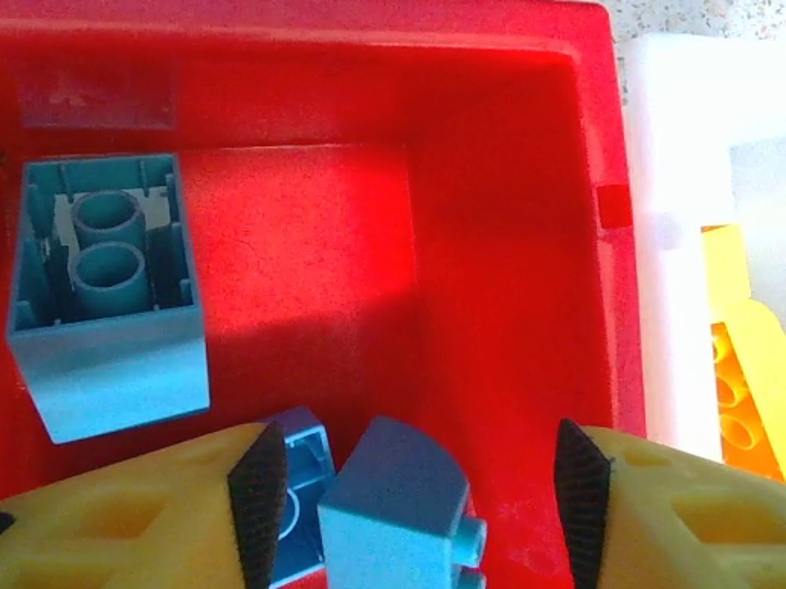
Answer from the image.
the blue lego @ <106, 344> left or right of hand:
left
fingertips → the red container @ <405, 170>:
0.09 meters
